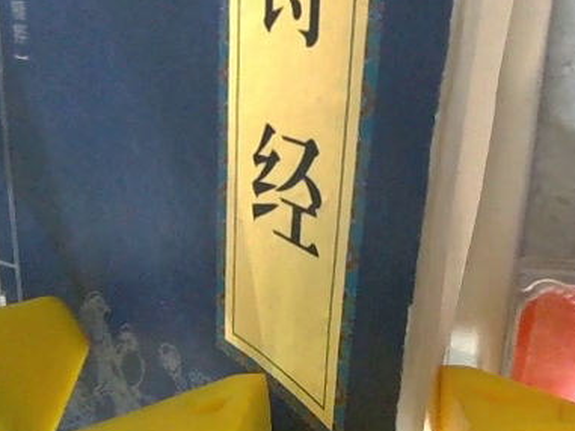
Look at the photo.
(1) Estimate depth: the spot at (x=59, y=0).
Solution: 12 cm.
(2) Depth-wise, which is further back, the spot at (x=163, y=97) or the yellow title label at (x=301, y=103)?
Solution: The spot at (x=163, y=97).
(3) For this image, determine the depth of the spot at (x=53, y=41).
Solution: 13 cm.
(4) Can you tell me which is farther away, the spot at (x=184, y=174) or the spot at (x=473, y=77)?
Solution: The spot at (x=184, y=174).
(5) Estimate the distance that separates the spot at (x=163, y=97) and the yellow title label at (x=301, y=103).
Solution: 3 cm.
